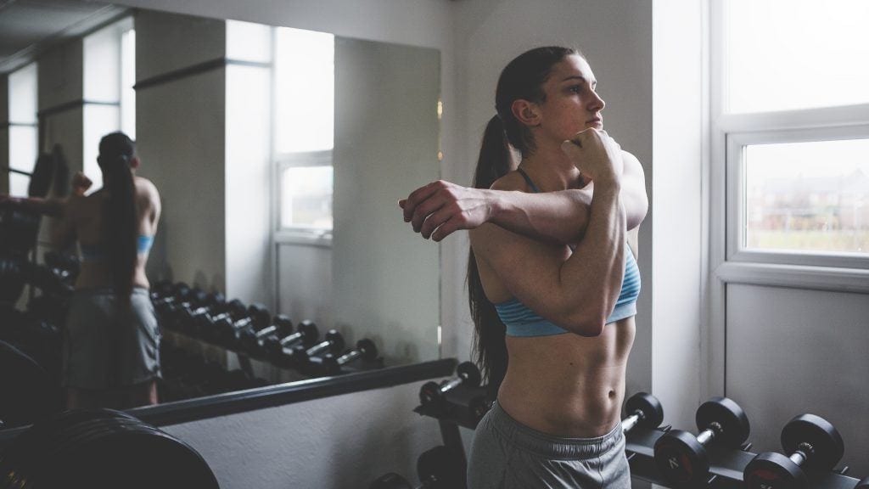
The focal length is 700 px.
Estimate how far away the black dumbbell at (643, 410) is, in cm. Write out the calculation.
Edge pixels: (643, 392), (643, 428)
Physical span ≈ 10.3 cm
Apparent span = 428 - 392 = 36 px
Distance = focal length · physical span / apparent span = 700 · 10.3 / 36 = 200.3 cm
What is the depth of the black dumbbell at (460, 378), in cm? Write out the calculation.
Edge pixels: (419, 393), (480, 372)
Physical span ≈ 22.5 cm
Apparent span = √((480 - 419)² + (393 - 372)²) = 65 px
Distance = focal length · physical span / apparent span = 700 · 22.5 / 65 = 242.3 cm
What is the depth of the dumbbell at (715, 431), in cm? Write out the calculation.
Edge pixels: (739, 406), (666, 480)
Physical span ≈ 26.1 cm
Apparent span = √((739 - 666)² + (480 - 406)²) = 104 px
Distance = focal length · physical span / apparent span = 700 · 26.1 / 104 = 175.7 cm
